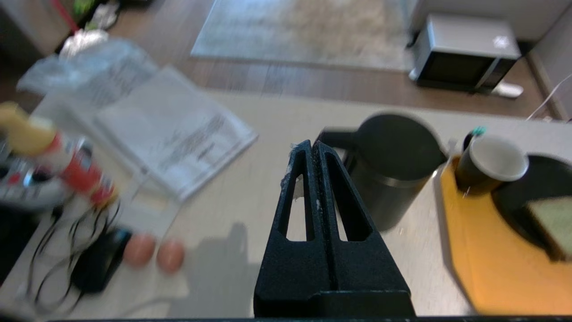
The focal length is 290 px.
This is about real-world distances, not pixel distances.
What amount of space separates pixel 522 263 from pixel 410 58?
186.1 centimetres

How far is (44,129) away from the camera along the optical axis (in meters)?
0.38

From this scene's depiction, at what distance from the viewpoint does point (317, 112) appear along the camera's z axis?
0.67 meters

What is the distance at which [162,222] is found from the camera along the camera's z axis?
1.720ft

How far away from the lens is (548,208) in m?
0.50

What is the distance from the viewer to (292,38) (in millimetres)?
2143

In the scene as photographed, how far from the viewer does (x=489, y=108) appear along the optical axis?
1.80 metres

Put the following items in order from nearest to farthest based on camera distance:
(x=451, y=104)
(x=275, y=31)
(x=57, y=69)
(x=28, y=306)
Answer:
(x=28, y=306)
(x=57, y=69)
(x=451, y=104)
(x=275, y=31)

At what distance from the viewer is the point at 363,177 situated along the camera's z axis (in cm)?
40.1

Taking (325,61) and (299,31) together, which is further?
(299,31)

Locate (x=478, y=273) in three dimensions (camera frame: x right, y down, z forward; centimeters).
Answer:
(32.1, 18.0, 48.0)

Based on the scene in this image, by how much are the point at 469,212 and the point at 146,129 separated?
670 millimetres

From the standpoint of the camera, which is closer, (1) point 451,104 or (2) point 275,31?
(1) point 451,104

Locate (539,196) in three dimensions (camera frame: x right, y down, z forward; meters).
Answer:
(0.465, 0.056, 0.527)

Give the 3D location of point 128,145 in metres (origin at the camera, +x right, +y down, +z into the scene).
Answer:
(-0.328, -0.042, 0.601)

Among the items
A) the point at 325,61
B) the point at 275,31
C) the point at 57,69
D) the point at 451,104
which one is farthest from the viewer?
the point at 275,31

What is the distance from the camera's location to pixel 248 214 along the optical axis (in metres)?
0.54

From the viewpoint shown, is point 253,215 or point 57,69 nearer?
point 253,215

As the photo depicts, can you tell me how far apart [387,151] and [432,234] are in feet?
0.75

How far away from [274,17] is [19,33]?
1.68 meters

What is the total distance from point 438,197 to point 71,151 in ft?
2.07

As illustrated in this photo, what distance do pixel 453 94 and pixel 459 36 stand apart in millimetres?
347

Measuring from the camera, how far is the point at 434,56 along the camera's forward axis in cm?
171.4
